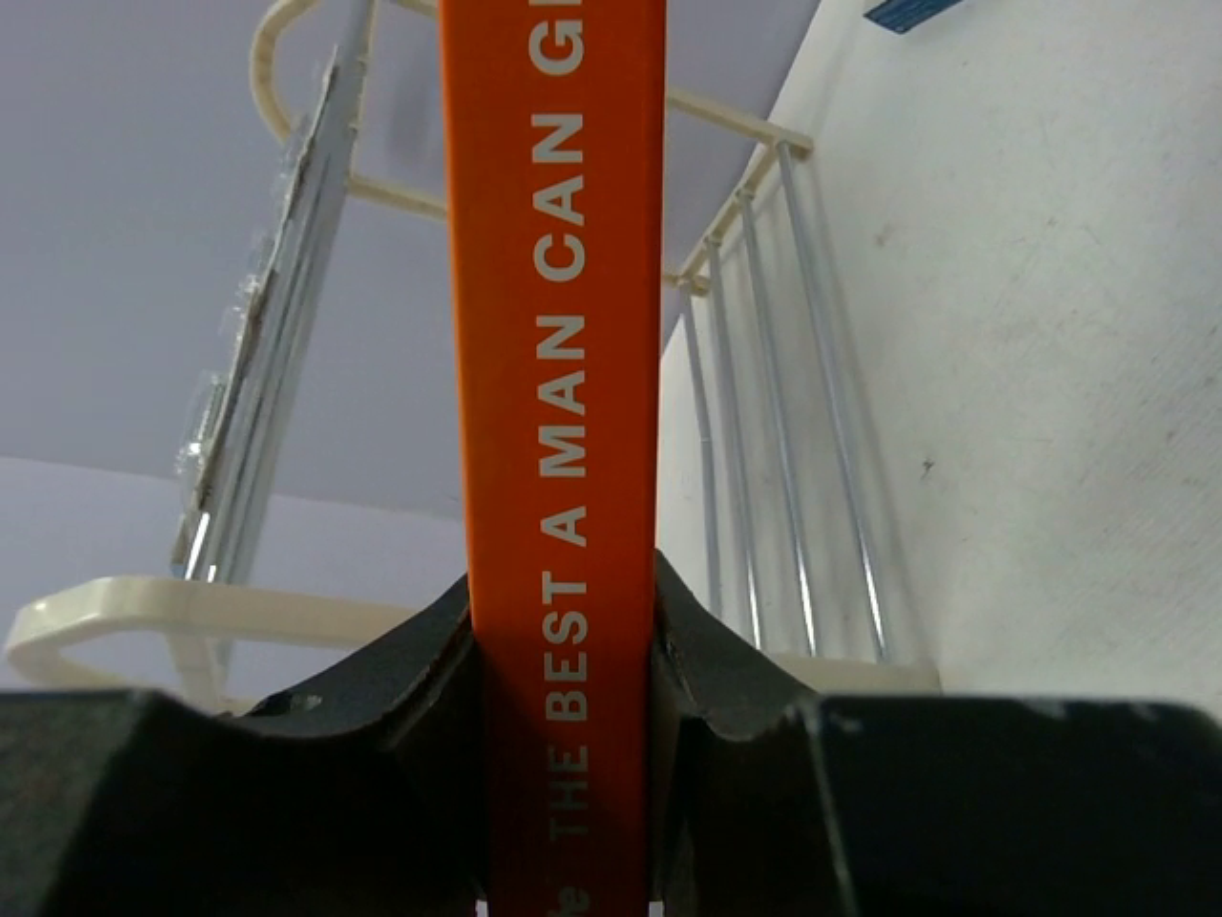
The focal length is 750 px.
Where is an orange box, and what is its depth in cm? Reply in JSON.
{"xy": [554, 81], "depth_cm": 8.2}
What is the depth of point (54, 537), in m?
0.701
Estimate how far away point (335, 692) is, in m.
0.075
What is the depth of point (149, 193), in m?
0.637
